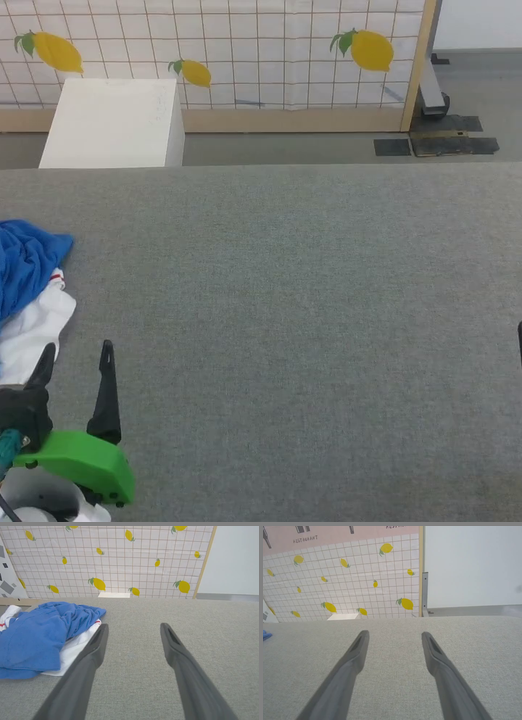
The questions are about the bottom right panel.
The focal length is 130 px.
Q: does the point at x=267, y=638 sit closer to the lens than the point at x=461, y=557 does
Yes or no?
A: Yes.
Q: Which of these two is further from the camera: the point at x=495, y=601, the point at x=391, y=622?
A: The point at x=495, y=601.
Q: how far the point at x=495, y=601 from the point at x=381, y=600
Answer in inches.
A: 34.6 inches.
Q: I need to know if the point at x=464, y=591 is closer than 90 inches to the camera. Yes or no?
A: Yes.
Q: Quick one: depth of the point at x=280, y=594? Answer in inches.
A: 39.9 inches.
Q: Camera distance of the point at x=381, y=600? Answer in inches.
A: 37.1 inches.
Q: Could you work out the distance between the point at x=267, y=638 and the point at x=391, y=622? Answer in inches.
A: 15.8 inches.
